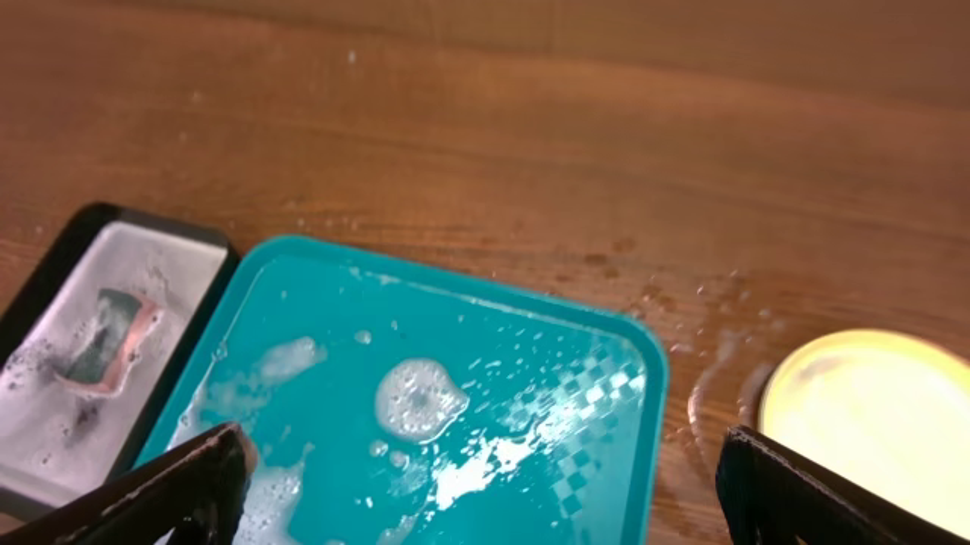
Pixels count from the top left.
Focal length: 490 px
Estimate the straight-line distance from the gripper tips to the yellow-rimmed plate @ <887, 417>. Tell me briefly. About 43.4 centimeters straight-line.
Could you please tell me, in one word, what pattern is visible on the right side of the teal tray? Checkered
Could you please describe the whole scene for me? A wet, soapy teal tray sits on a brown wooden surface, with two dark gripper fingers reaching in from the bottom edge. To the left is a dark-rimmed container holding sudsy liquid and a small green and pink item, and to the right is a pale round item with a yellow rim. Drops and streaks of liquid are scattered across the wood.
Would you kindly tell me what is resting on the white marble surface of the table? The table's surface is actually brown and looks like wood, and a teal tray, a dark-rimmed container and a pale round item with a yellow rim are resting on it.
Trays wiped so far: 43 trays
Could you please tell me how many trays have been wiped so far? So far, 43 trays have been wiped.
